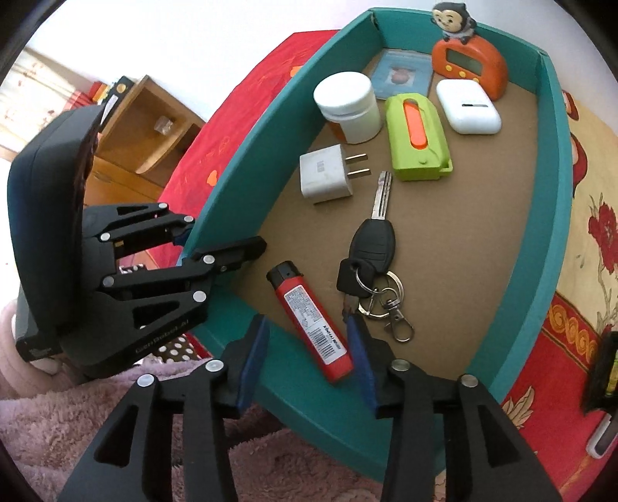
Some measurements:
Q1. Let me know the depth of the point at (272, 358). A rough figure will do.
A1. ~12 cm.

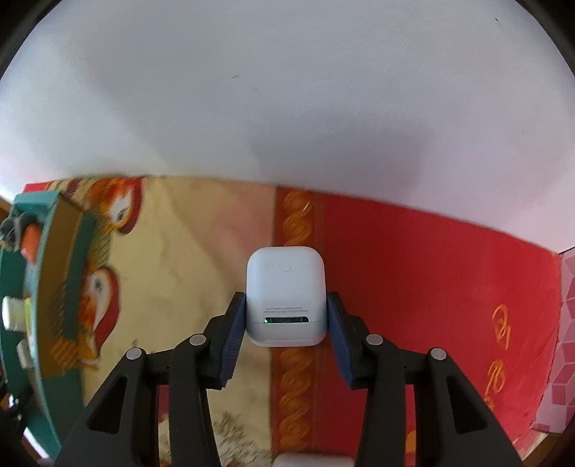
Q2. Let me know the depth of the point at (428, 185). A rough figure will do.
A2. ~12 cm.

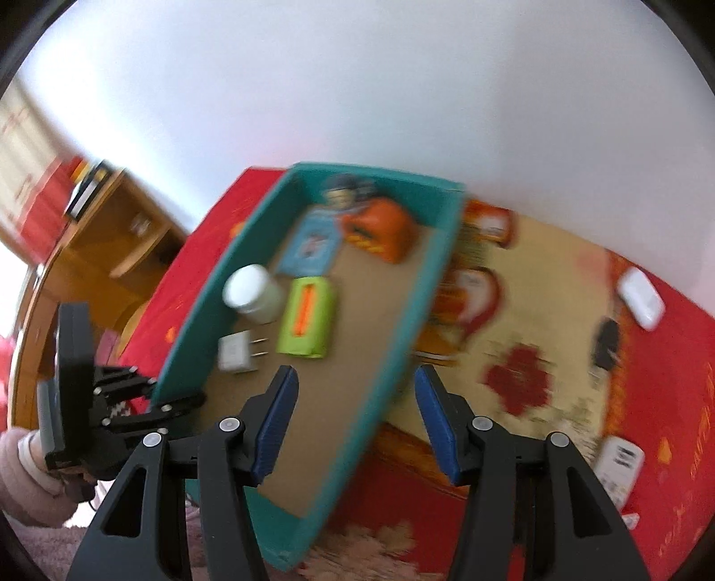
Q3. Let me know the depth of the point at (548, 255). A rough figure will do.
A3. ~21 cm.

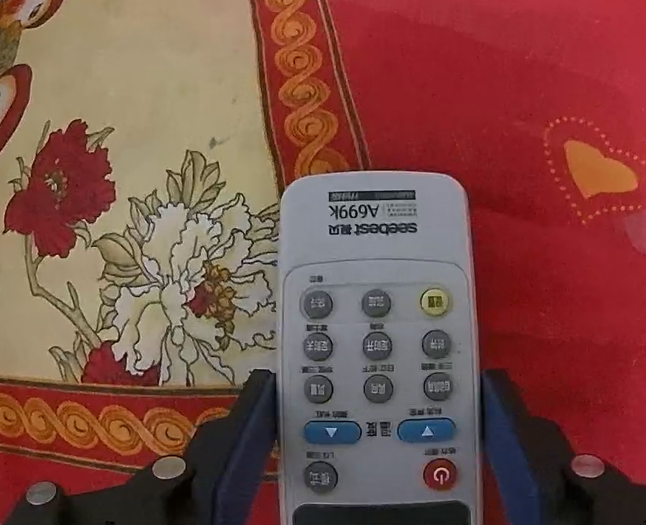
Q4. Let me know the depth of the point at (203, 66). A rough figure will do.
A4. ~16 cm.

